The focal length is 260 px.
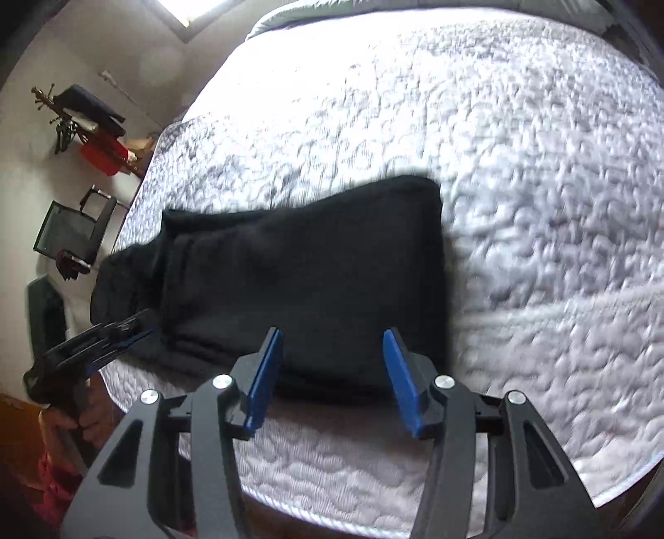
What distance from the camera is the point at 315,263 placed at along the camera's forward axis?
177 mm

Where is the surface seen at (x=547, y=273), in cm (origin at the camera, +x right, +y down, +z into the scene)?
(15.3, 0.1, 13.6)

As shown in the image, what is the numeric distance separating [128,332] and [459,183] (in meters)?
0.36

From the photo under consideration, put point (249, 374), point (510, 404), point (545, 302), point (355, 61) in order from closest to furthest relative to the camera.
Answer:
point (510, 404) < point (249, 374) < point (545, 302) < point (355, 61)

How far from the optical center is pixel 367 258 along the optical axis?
0.528ft

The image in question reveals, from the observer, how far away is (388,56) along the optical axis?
31.7 cm

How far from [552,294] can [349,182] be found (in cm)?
20.0

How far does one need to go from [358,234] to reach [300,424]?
14.9cm

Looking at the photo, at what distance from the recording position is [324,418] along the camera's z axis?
0.548 feet

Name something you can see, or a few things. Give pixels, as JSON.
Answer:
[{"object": "coat rack", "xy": [83, 124]}, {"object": "black chair", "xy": [70, 236]}]

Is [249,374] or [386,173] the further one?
[386,173]

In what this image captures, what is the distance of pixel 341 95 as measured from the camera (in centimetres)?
30.0

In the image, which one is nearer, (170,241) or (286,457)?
(286,457)

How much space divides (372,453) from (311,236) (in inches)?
6.44

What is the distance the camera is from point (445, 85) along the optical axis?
0.23 m

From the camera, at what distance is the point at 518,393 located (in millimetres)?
64

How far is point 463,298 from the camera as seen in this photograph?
0.16m

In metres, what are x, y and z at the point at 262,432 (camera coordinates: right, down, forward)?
(-0.061, 0.134, 0.179)
